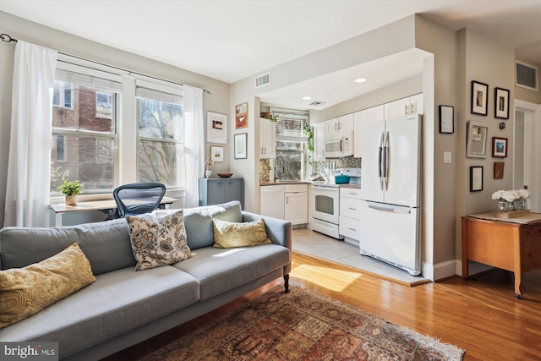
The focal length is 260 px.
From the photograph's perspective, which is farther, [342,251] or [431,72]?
[342,251]

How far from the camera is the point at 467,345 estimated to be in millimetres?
1758

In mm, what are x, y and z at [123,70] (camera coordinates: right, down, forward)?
(-1961, -1469, 3490)

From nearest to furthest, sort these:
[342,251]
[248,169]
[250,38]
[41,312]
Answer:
[41,312], [250,38], [342,251], [248,169]

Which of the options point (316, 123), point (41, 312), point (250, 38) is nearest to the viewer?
point (41, 312)

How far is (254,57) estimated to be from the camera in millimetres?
3613

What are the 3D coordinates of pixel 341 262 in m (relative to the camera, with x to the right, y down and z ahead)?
(0.90, 1.04, 3.30)

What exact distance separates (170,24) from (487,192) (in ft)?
13.4

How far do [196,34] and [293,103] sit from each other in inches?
87.2

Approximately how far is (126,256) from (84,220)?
172 cm

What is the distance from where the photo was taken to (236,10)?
2.55 meters

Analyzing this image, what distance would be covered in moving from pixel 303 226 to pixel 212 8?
154 inches

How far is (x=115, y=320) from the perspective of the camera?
1361 millimetres

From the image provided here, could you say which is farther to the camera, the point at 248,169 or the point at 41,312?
the point at 248,169

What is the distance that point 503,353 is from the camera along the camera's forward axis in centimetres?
167

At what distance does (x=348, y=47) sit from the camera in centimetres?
308

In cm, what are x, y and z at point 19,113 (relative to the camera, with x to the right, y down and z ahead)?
(-258, -68, 267)

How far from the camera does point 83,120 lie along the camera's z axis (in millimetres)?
3283

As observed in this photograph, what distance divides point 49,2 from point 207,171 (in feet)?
8.46

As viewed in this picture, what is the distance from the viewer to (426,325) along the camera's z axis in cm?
198

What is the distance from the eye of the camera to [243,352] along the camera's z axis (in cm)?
167

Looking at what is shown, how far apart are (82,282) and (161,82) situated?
311 cm

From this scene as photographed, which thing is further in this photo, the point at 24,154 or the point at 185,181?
the point at 185,181
